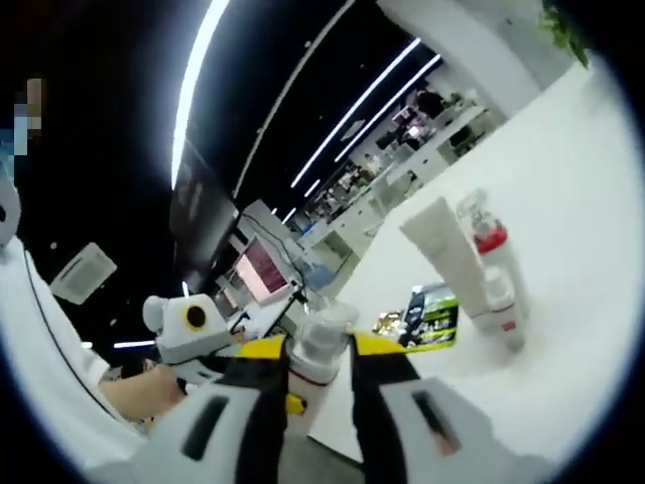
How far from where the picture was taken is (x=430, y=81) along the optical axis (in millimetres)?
3965

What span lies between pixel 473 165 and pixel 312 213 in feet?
16.847

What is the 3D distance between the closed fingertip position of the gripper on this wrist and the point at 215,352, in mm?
143

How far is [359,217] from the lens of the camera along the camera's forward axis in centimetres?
287.0

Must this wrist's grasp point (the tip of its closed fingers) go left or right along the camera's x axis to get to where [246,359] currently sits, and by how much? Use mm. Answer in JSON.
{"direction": "left", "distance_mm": 44}

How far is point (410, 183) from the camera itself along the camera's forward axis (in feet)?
14.137

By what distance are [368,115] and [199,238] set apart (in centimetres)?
586.0

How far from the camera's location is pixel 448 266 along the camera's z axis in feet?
0.646

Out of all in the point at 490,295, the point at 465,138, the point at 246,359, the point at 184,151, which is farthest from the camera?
the point at 465,138

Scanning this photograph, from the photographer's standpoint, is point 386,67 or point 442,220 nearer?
point 442,220

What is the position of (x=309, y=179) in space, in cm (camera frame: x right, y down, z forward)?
(-29.8, -171.9, 577.2)

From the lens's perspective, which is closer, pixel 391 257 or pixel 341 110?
pixel 391 257

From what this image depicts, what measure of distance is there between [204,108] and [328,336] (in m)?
2.763

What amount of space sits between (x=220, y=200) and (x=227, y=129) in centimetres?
260.5

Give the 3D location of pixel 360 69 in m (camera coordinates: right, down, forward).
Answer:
(0.819, -3.543, 3.224)

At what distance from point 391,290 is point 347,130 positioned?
19.543 ft

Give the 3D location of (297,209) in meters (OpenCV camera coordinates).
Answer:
(-0.630, -0.887, 5.809)

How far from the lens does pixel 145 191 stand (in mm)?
1868

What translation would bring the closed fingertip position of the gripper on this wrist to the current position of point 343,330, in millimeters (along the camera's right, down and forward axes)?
(0, -10, -27)

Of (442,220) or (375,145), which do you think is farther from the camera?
(375,145)

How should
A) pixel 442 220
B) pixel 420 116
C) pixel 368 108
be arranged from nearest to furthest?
pixel 442 220
pixel 420 116
pixel 368 108

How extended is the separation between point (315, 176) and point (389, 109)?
288.1cm

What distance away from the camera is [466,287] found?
0.195 meters

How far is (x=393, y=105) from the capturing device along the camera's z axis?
4.651 meters

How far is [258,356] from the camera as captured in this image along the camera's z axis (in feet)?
0.270

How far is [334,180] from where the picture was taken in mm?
5561

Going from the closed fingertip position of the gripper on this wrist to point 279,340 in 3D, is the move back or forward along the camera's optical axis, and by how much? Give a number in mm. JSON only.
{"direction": "back", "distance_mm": 25}
